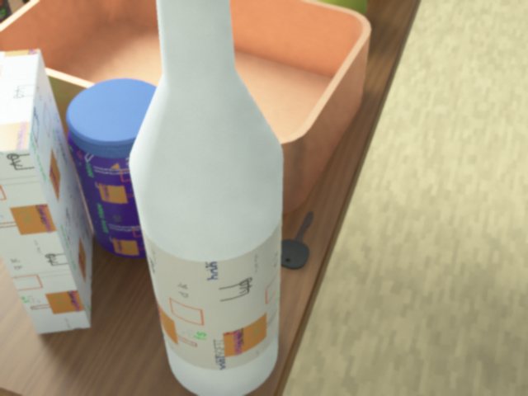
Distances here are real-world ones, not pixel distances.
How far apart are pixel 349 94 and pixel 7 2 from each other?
37.6cm

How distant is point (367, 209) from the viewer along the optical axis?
1.519 meters

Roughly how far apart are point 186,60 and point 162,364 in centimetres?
25.8

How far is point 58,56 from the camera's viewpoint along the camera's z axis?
2.242ft

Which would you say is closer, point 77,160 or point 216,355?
point 216,355

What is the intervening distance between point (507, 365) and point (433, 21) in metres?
1.111

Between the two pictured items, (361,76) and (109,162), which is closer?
(109,162)

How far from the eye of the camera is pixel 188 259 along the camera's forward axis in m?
0.343

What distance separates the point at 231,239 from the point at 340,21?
356 millimetres

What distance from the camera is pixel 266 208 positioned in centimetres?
33.5

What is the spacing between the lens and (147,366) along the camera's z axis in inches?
18.48

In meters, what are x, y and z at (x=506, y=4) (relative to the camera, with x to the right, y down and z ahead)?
(0.729, -0.582, 2.072)

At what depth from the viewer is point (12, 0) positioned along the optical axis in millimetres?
777

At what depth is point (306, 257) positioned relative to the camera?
529 millimetres

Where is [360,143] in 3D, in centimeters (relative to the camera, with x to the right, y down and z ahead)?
(8.6, -4.9, 61.9)

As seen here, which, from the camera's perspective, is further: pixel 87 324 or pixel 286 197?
pixel 286 197

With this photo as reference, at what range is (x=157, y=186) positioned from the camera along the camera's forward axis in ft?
1.039
